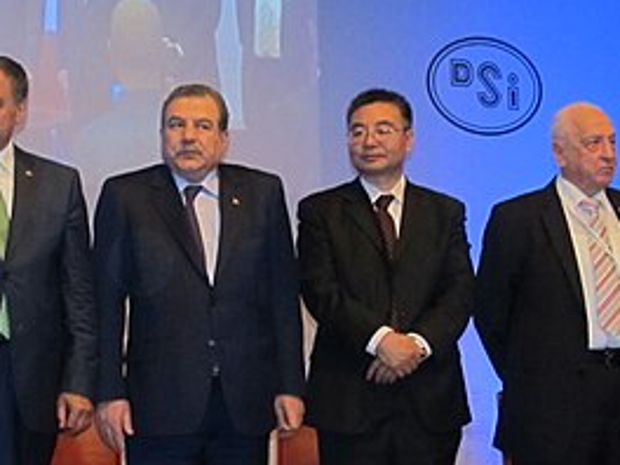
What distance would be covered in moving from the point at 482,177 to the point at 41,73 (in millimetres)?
2107

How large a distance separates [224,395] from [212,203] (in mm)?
531

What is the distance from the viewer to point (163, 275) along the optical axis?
476 centimetres

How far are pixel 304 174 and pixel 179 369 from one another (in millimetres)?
3122

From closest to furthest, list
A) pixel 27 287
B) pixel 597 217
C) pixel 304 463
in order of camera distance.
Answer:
pixel 27 287 → pixel 597 217 → pixel 304 463

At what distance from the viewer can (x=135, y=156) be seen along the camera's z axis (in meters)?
7.39

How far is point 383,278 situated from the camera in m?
5.08

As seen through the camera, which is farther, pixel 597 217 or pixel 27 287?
pixel 597 217

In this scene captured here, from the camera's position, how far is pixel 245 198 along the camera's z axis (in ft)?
16.1

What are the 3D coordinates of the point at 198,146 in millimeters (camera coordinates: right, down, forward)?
(-287, -221, 4831)

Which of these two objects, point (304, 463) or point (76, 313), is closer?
point (76, 313)

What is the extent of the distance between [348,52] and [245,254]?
3.31 m

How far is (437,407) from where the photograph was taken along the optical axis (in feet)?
16.5

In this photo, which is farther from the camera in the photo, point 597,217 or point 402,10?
point 402,10

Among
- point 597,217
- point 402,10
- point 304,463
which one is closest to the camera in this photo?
point 597,217

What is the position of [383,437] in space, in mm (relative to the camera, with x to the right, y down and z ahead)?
(196, 544, 4972)

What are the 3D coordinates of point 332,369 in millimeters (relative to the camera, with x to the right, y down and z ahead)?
(60, 368, 5027)

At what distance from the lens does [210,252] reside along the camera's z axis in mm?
4837

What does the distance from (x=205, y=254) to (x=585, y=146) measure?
1222 mm

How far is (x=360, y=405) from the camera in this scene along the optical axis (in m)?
4.97

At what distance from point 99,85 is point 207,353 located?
2867 mm

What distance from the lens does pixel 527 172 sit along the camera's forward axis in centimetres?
839

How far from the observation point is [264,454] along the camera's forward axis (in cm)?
477
